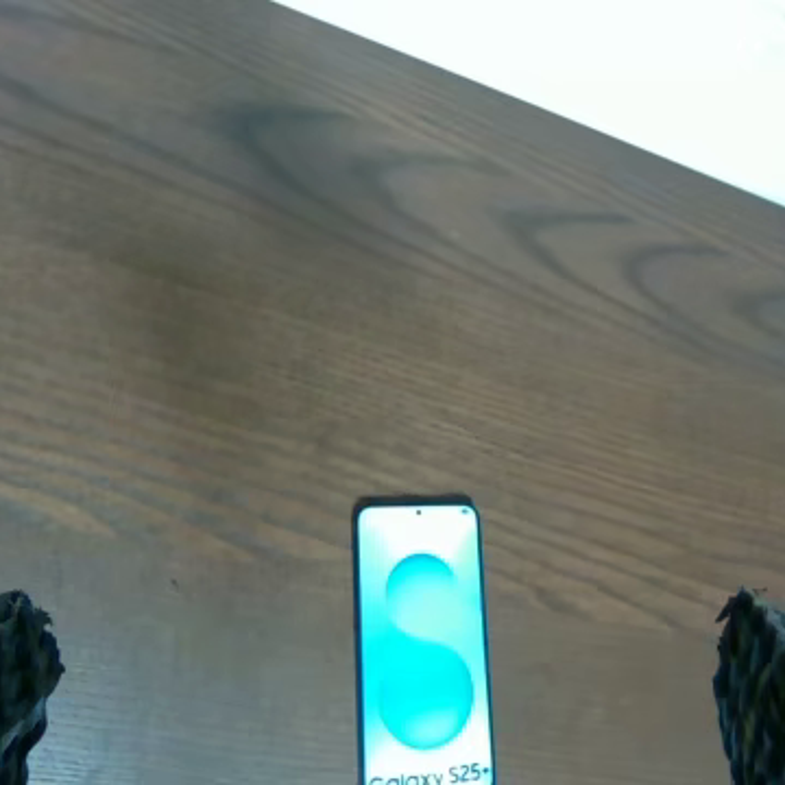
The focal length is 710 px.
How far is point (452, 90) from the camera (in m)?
0.491
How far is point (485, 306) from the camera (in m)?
0.459
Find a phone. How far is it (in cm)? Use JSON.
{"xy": [419, 565], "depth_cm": 39.3}
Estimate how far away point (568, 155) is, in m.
0.514
